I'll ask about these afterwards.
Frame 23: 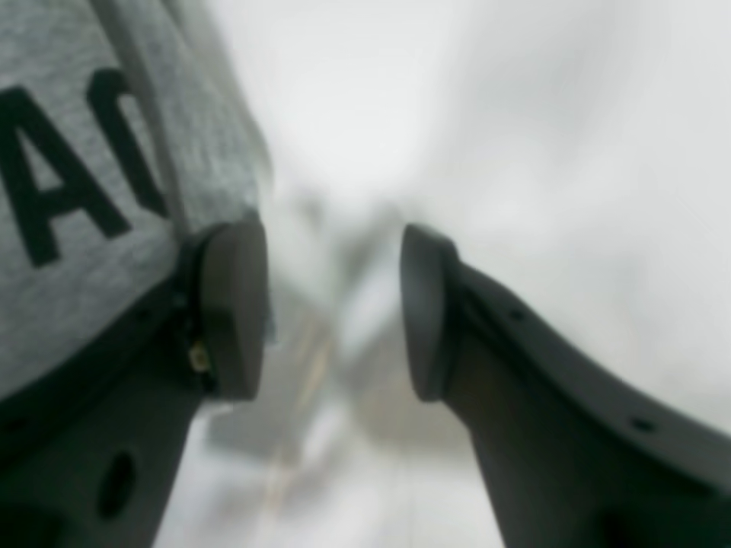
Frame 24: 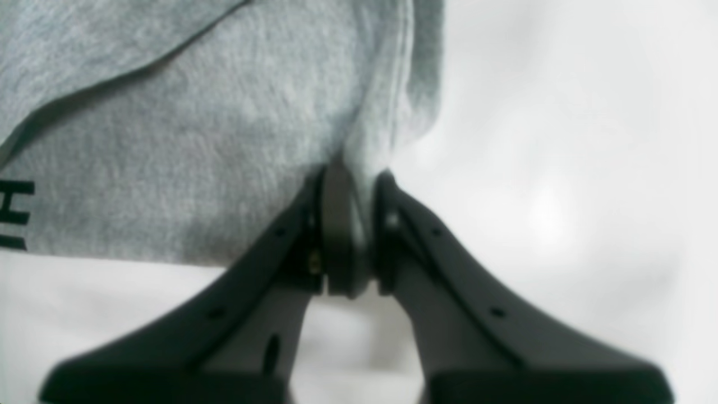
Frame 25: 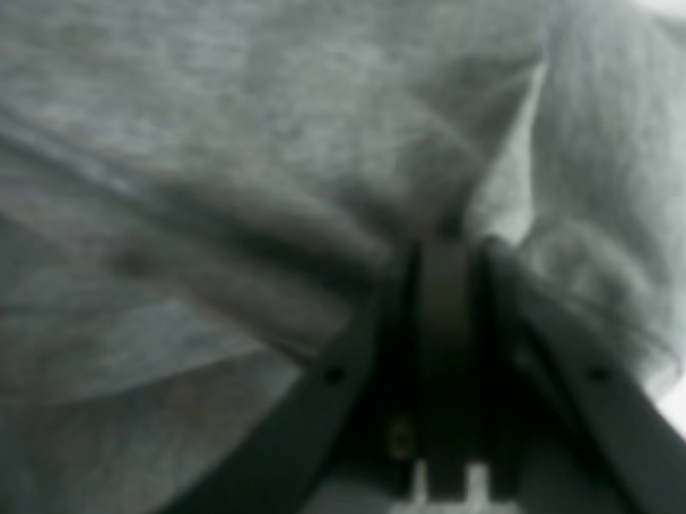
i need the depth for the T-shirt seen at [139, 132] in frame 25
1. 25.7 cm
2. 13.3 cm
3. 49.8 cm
2.
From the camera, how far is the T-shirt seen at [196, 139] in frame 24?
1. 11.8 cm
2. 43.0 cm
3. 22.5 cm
1.
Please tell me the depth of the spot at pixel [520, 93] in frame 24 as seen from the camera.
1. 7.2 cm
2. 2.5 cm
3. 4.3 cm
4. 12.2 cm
4.
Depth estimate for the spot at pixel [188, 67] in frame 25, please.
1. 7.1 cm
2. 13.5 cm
2.
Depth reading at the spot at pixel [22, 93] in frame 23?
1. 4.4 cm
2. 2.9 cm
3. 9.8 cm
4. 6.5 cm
3.
